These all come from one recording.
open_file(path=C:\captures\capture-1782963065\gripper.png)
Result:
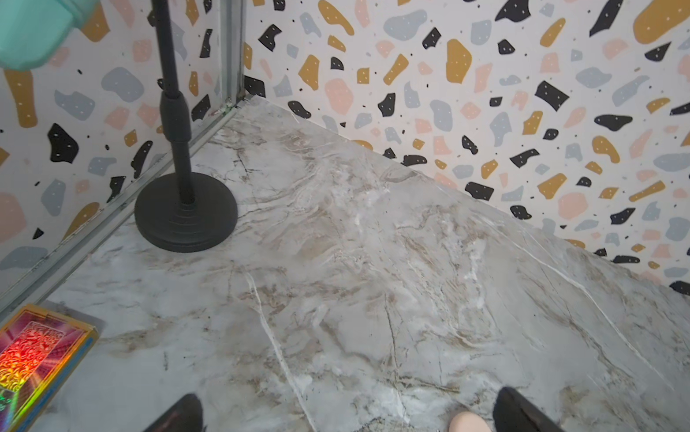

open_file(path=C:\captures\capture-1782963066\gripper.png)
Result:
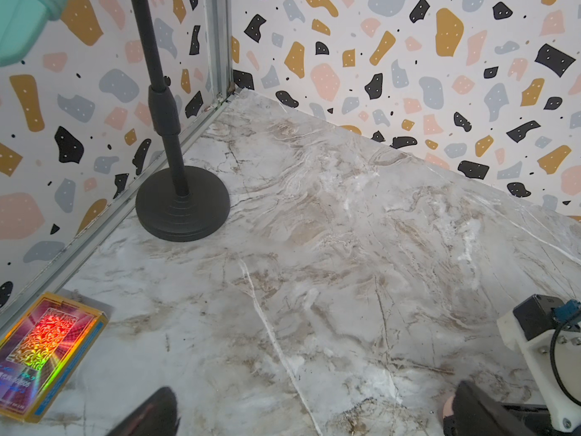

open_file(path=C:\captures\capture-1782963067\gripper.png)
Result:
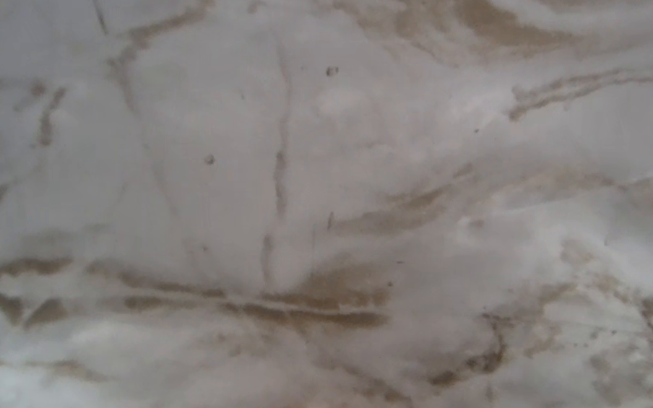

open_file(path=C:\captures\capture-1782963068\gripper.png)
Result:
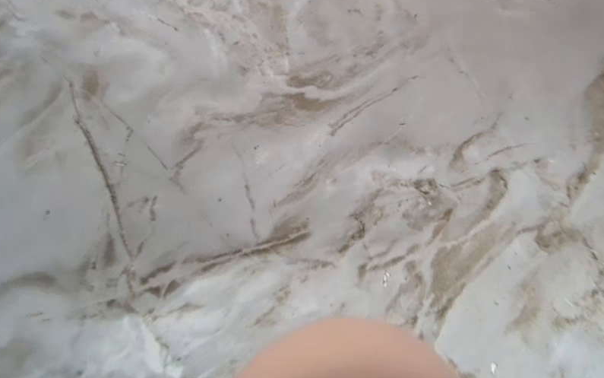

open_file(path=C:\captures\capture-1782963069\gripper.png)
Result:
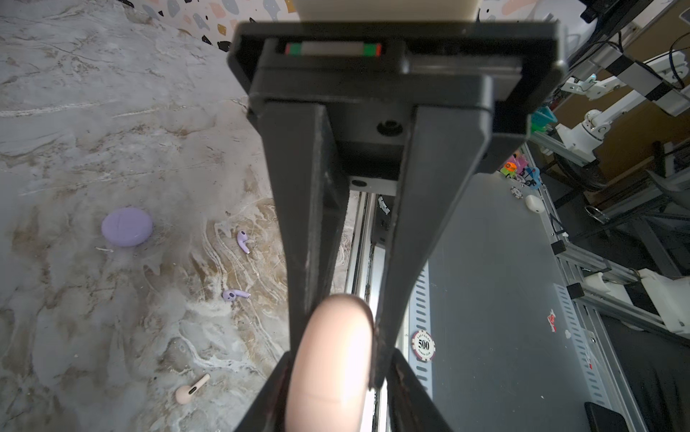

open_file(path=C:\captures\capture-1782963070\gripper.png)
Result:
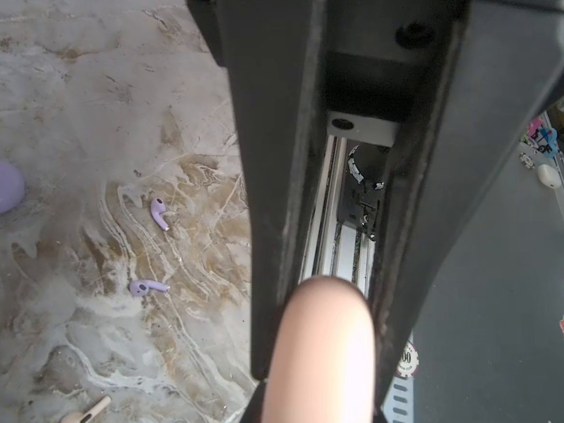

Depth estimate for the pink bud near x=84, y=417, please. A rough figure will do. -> 251 mm.
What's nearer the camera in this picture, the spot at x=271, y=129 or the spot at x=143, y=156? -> The spot at x=271, y=129.
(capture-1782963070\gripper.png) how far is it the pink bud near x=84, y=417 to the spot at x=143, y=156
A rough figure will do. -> 237 mm.
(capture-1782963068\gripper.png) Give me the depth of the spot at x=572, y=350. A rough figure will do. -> 232 mm.
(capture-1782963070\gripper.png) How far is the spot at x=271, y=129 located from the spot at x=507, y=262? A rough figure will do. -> 583 mm.
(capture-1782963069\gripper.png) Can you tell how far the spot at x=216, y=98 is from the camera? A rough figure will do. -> 484 mm.
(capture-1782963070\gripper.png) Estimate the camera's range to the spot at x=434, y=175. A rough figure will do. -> 61 mm.
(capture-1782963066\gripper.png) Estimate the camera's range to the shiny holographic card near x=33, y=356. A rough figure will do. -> 255 mm.
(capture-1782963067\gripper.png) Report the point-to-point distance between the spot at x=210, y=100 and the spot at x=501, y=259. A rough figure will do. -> 66 mm.
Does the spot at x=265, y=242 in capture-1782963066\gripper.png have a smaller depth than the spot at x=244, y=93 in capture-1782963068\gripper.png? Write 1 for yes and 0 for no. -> 0
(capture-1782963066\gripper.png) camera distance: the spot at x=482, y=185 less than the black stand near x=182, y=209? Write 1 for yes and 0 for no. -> 0
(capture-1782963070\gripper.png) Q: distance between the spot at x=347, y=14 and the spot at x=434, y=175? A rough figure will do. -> 36 mm.
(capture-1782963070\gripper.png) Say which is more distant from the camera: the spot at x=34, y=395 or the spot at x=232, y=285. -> The spot at x=232, y=285.
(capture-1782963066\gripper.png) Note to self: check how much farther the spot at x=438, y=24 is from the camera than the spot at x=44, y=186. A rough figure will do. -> 89 mm.
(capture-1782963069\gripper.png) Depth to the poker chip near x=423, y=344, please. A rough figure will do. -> 371 mm.
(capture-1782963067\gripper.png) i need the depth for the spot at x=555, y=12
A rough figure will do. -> 104 mm.
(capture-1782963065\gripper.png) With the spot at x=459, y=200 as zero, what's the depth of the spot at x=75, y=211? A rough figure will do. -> -219 mm.
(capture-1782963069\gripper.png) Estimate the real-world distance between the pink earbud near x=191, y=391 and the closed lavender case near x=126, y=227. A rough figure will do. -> 198 mm.
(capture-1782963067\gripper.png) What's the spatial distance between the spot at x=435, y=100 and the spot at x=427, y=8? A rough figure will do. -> 17 mm.
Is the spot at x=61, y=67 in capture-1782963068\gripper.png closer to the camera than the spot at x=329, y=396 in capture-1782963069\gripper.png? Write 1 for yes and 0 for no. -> 0
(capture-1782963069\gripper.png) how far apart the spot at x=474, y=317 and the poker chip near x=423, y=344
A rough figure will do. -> 132 mm.
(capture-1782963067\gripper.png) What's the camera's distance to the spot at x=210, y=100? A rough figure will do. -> 99 mm.
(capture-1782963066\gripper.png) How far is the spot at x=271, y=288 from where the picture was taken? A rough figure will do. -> 341 mm.
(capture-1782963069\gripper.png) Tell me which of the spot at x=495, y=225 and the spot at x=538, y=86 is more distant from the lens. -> The spot at x=495, y=225.
